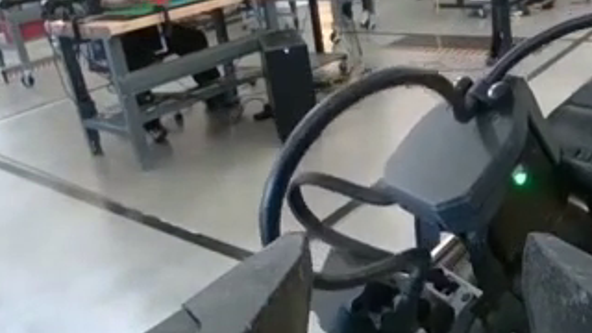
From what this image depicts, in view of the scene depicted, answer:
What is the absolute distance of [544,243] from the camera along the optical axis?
0.317 ft

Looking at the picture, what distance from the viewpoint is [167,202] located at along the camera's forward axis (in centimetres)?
320.9

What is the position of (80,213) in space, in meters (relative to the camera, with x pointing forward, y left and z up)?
(3.284, 1.111, -0.245)

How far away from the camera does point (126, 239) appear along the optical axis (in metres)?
2.919

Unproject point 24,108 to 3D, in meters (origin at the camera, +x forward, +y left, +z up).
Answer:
(5.343, 2.262, 0.495)

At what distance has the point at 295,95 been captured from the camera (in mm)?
3562

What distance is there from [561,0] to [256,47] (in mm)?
3593

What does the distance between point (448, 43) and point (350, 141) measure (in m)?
2.054

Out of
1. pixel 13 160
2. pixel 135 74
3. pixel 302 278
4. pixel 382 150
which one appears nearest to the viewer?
pixel 302 278

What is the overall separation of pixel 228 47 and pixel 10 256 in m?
1.623

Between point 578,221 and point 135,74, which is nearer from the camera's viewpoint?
point 578,221

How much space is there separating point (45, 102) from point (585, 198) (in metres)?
5.623

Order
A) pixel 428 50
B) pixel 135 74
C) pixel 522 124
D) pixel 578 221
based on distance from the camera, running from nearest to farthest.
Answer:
pixel 522 124
pixel 578 221
pixel 135 74
pixel 428 50

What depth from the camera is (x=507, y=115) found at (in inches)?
9.90

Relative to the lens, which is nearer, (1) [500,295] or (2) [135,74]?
(1) [500,295]

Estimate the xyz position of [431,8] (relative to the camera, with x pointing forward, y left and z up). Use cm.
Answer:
(606.4, -141.5, 163.9)

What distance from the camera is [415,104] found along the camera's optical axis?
3.909 meters

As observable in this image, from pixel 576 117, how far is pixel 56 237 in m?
3.050

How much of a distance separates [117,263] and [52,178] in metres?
1.349

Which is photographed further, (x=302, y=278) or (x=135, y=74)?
(x=135, y=74)

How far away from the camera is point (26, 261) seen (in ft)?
9.479

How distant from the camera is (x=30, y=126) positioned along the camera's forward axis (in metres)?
4.907

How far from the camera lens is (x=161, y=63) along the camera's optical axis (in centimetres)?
359.6
